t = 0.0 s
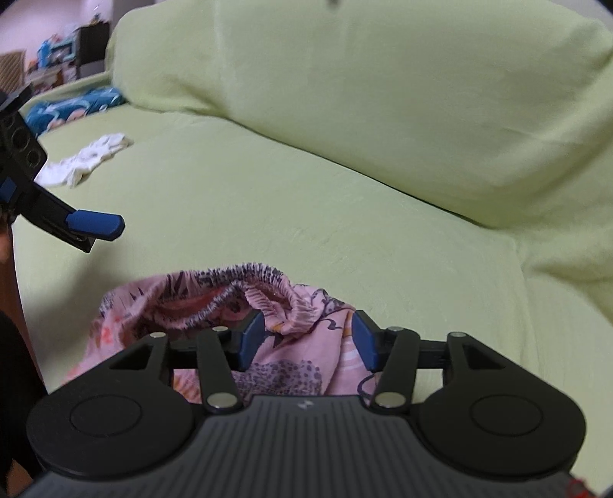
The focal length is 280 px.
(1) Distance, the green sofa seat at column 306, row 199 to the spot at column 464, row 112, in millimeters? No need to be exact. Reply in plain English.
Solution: The green sofa seat at column 306, row 199 and the spot at column 464, row 112 sit about 304 mm from each other.
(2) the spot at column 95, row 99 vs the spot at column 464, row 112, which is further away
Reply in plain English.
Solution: Comparing how far the spot at column 95, row 99 and the spot at column 464, row 112 are from the camera, the farther is the spot at column 95, row 99.
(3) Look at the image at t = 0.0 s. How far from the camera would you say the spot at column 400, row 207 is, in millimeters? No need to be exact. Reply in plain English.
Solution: From where the picture was taken, the spot at column 400, row 207 is about 444 mm away.
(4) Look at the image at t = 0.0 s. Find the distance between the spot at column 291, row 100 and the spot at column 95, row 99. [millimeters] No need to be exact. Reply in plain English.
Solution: A string stretched from the spot at column 291, row 100 to the spot at column 95, row 99 would measure 986 mm.
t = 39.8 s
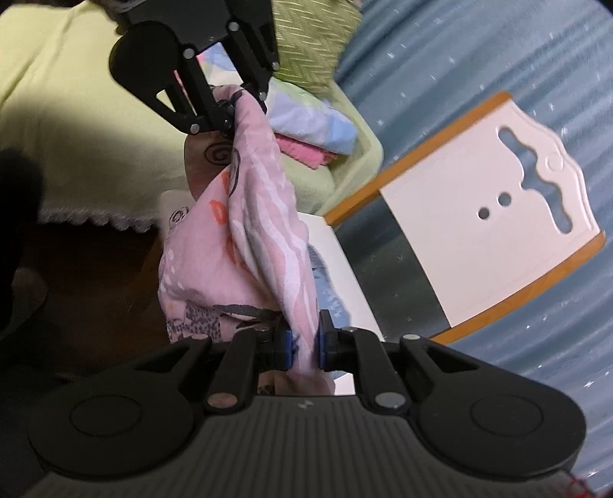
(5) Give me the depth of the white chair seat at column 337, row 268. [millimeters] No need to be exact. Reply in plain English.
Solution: The white chair seat at column 337, row 268 sits 588 mm from the camera.
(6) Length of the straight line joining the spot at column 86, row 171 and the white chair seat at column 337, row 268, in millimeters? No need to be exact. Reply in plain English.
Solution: The 3D distance between the spot at column 86, row 171 and the white chair seat at column 337, row 268 comes to 556 mm.
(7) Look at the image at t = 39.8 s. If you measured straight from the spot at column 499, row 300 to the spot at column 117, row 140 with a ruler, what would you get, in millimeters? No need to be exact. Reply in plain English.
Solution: In the real scene, the spot at column 499, row 300 and the spot at column 117, row 140 are separated by 758 mm, point to point.
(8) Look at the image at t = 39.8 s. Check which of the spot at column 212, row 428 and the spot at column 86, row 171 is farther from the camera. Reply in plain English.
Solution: Of the spot at column 212, row 428 and the spot at column 86, row 171, the camera is farther from the spot at column 86, row 171.
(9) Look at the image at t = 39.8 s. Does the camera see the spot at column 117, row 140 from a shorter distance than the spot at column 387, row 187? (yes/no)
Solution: Yes
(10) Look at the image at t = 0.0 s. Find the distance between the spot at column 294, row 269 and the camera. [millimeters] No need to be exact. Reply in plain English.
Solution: The spot at column 294, row 269 is at a depth of 313 mm.
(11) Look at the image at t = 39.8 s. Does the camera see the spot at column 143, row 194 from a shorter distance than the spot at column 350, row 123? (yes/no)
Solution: Yes
